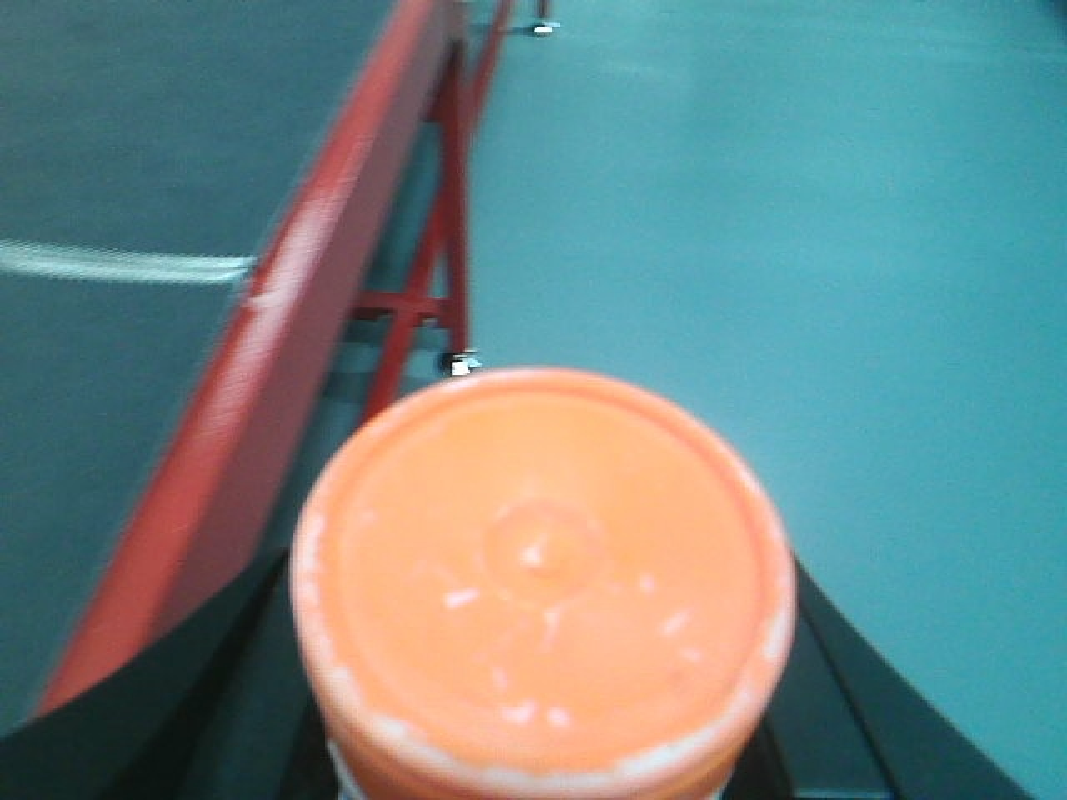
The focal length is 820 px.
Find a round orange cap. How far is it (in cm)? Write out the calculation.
Position in the image: (542, 574)
Edge pixels: (292, 584), (794, 584)
Apparent size = 794 - 292 = 502 px
Actual size ≈ 5.2 cm
Depth = focal length · actual size / apparent size = 820 · 5.2 / 502 = 8.5 cm
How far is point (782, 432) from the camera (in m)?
1.498
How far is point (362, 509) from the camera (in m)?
0.091
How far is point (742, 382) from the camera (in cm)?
157.6
